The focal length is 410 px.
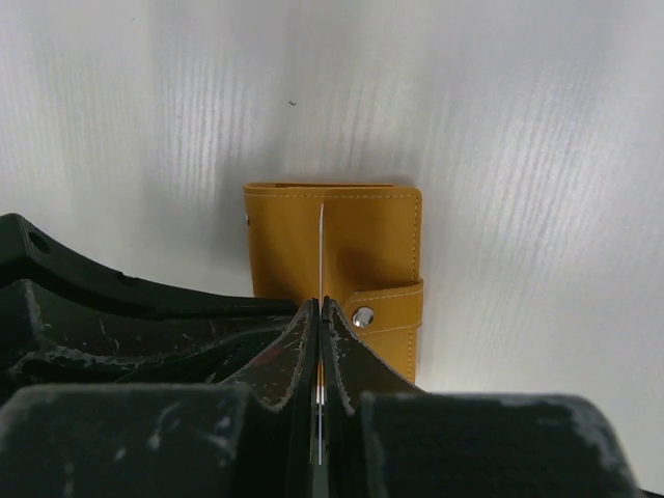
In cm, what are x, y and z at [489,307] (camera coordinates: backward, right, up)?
(-18.9, 7.3, -2.6)

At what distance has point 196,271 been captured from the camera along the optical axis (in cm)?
21.8

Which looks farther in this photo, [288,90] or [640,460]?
[640,460]

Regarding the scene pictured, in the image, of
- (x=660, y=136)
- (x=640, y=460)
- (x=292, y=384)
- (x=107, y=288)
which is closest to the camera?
(x=292, y=384)

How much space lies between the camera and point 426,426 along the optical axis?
0.032 m

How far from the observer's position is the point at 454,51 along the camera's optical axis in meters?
0.157

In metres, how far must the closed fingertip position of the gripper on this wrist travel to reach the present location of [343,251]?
0.037

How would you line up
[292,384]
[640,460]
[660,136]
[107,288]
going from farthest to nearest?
1. [640,460]
2. [660,136]
3. [107,288]
4. [292,384]

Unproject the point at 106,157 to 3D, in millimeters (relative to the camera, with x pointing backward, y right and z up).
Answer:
(-206, -115, 49)

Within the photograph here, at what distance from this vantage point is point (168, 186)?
8.04 inches

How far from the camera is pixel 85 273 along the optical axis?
12.6 cm

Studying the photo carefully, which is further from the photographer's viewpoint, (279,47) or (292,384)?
(279,47)

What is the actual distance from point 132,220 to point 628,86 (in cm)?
23.1

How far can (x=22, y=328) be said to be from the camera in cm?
9.2

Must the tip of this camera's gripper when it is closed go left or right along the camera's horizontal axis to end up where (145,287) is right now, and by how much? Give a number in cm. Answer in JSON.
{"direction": "left", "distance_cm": 6.3}

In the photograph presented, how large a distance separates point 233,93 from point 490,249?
134 mm

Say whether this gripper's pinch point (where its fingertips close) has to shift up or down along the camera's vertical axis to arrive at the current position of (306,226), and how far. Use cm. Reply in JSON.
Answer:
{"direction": "up", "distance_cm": 3.1}

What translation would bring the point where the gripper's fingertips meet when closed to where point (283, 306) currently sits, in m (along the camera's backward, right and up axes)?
(-0.035, -0.018, -0.004)

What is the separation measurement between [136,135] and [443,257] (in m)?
0.160

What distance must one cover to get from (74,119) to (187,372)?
5.81 inches

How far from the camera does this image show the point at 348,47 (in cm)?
16.5

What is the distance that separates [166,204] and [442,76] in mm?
145

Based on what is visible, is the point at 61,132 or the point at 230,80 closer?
the point at 230,80

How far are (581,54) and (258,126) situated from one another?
5.17 inches

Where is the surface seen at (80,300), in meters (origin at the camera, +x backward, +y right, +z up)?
(-0.121, -0.075, -0.014)

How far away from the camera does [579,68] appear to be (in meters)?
0.150

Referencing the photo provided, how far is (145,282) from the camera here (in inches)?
5.83
